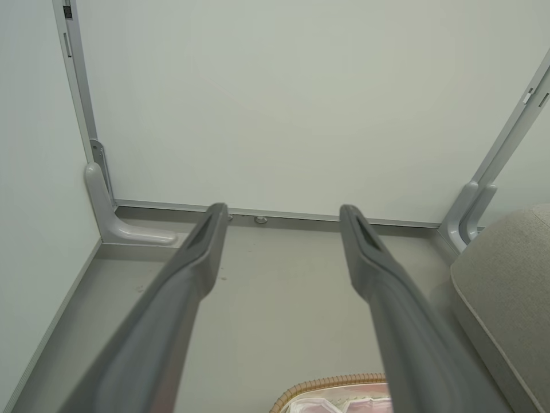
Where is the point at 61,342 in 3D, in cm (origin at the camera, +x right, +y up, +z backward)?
(-39.0, -24.9, -49.9)

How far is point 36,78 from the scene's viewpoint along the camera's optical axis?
343 mm

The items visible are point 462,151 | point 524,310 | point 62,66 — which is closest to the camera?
point 62,66

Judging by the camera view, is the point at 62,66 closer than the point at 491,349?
Yes

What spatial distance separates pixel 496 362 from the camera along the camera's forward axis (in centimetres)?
51.0

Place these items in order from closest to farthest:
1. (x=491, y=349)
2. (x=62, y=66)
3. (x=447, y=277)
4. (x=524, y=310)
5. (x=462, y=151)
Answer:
(x=62, y=66), (x=524, y=310), (x=491, y=349), (x=462, y=151), (x=447, y=277)

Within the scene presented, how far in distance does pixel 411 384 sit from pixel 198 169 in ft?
2.17

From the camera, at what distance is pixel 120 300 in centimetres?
58.2

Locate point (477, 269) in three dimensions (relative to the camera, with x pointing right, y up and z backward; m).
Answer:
(0.409, -0.128, -0.554)

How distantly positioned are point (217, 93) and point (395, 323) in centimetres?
58.6

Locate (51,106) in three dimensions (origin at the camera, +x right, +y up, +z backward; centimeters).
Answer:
(-32.0, 14.2, -38.3)

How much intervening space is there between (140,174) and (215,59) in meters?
0.32

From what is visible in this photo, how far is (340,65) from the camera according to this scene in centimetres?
55.7

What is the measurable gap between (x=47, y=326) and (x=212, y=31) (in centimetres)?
57.0

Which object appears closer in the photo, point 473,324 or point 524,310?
point 524,310

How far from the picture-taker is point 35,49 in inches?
13.11

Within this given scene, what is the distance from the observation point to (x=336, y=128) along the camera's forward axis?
63.9 cm

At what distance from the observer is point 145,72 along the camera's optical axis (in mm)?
530

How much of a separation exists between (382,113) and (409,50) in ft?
0.44

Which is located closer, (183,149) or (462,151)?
(183,149)

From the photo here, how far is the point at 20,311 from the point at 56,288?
3.33 inches

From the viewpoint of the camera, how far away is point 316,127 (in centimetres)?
63.5

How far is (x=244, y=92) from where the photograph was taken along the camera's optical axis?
572 mm
